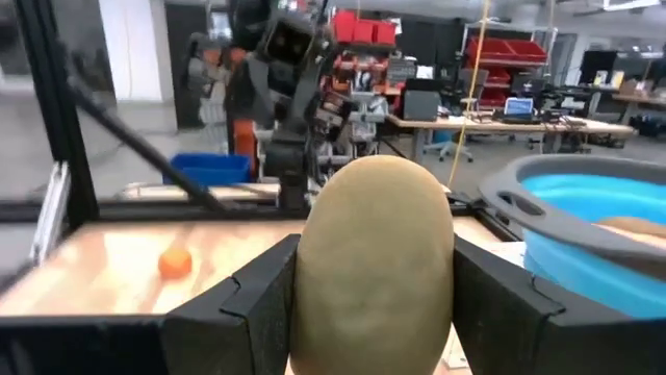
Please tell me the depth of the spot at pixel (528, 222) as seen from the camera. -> 6.5 in
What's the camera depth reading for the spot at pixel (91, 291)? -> 16.6 in
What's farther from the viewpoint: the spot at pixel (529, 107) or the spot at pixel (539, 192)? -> the spot at pixel (529, 107)
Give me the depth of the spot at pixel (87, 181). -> 22.2 in
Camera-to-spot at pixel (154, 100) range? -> 172.1 in
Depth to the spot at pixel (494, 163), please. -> 154.4 in
